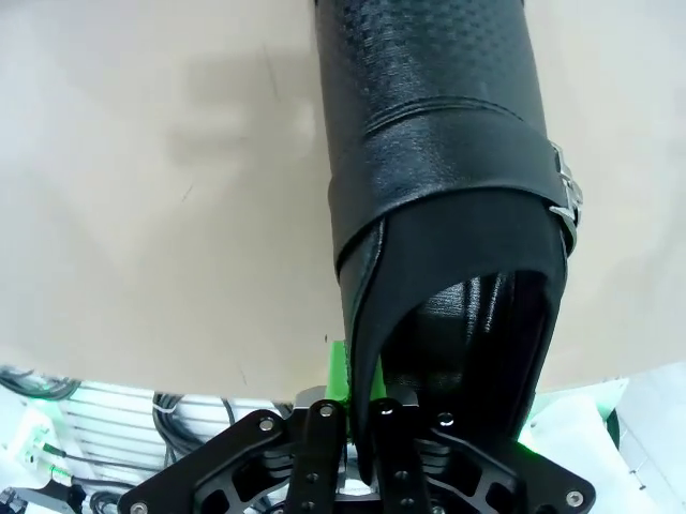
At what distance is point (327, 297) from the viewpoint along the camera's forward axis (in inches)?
7.87

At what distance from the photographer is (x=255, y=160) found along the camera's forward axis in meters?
0.167

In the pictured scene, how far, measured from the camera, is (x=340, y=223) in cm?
10.7

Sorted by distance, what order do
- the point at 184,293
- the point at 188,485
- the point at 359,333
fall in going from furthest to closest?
the point at 184,293 > the point at 359,333 > the point at 188,485

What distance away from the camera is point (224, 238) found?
182 millimetres

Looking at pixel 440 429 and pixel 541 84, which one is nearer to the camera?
pixel 440 429

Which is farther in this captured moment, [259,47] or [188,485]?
[259,47]

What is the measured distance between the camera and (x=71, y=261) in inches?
7.04

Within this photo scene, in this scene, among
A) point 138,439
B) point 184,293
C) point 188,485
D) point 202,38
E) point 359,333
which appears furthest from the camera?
point 138,439

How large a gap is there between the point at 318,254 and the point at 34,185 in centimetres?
16.1

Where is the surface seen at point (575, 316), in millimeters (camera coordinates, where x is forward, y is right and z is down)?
(222, 154, 36)

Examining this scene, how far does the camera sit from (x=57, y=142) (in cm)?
15.1

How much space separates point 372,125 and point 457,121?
0.92 inches

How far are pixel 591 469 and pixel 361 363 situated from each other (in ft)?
1.477

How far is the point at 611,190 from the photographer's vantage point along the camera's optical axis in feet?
0.613

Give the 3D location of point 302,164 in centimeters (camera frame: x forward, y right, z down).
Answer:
(17.0, -1.8, -4.4)

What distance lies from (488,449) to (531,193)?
67 millimetres

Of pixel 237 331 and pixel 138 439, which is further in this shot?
pixel 138 439

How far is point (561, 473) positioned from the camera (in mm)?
74

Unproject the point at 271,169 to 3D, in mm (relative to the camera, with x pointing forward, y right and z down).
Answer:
(170, -32, -42)

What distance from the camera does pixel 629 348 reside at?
244mm

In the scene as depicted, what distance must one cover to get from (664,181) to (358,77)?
220mm

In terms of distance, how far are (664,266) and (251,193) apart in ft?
0.931
